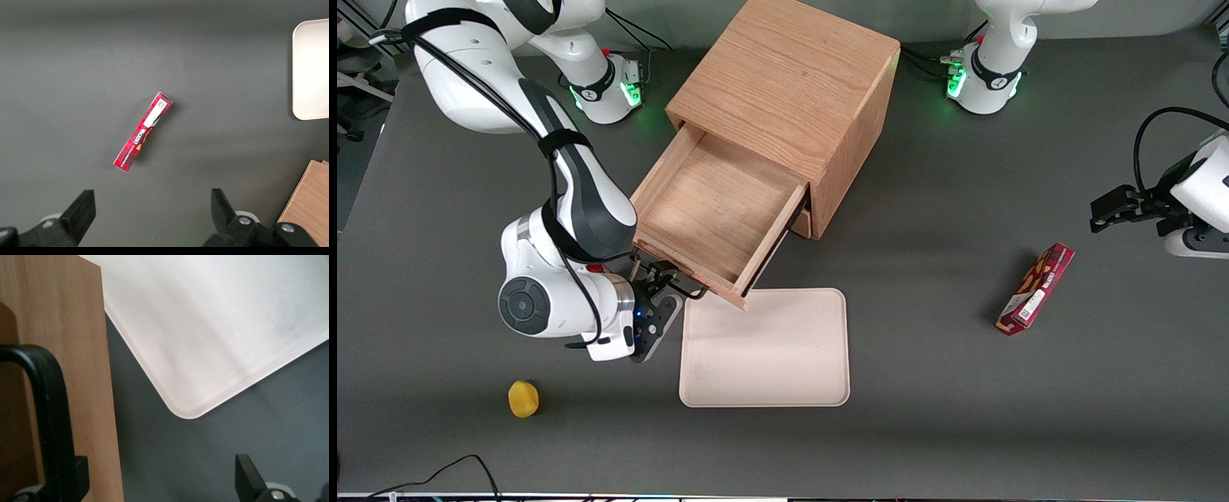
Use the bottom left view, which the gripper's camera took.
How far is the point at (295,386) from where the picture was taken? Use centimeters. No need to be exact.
Estimated at 30 centimeters.
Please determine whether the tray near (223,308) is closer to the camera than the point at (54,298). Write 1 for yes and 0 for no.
0
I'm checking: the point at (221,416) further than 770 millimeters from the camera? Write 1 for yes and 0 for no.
0
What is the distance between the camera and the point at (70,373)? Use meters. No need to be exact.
0.18 meters, roughly.
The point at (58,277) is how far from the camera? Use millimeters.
173 millimeters or so.
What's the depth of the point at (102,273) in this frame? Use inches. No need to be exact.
The point at (102,273) sits about 14 inches away.
